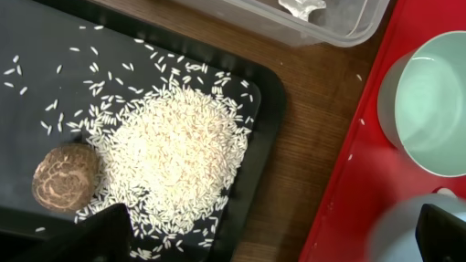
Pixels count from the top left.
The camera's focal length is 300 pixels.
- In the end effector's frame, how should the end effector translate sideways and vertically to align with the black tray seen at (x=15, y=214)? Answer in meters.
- Left: 0.189 meters / down: 0.087 meters.
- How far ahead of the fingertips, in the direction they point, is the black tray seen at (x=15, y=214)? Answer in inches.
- 3.4 inches.
